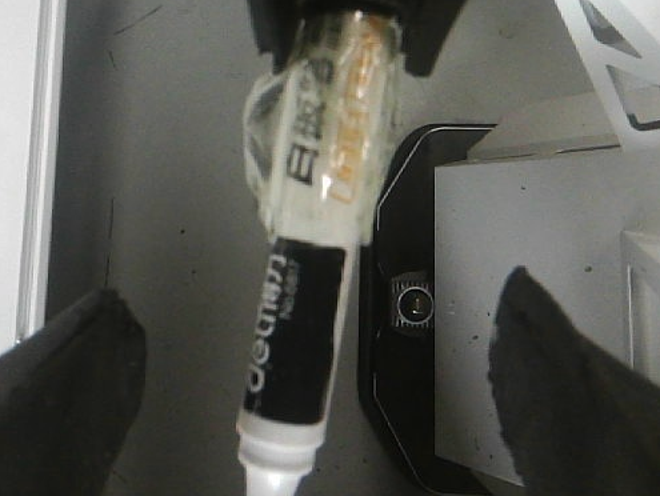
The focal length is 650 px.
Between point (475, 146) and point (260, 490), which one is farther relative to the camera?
point (475, 146)

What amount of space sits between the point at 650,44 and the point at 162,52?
2.791ft

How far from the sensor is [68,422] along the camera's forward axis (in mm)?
93

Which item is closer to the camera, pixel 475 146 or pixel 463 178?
pixel 463 178

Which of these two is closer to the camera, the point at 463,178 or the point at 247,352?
the point at 463,178

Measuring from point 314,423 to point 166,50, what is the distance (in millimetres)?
1061

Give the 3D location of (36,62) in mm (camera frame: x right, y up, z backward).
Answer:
(-181, 114, -393)

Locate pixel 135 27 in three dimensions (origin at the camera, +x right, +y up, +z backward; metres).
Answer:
(-0.327, 0.370, -1.068)

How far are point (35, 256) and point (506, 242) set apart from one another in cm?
47.5

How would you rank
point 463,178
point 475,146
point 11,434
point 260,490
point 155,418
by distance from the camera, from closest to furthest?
point 11,434
point 260,490
point 463,178
point 475,146
point 155,418

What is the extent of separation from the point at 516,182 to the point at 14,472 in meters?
0.65

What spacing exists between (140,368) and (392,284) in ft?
2.68

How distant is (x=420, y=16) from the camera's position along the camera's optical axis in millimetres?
102

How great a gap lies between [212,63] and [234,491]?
68.3cm

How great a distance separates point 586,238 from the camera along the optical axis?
1.896ft

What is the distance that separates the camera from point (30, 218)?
1.287 ft

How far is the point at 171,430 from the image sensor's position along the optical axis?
1.05 meters

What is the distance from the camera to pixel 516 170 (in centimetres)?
68.4

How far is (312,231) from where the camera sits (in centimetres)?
10.6

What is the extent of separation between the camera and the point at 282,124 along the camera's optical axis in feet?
0.37

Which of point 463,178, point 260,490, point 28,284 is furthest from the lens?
point 463,178

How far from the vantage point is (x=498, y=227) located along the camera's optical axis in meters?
0.71

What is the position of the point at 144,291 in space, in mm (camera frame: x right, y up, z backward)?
(-296, -69, -1051)
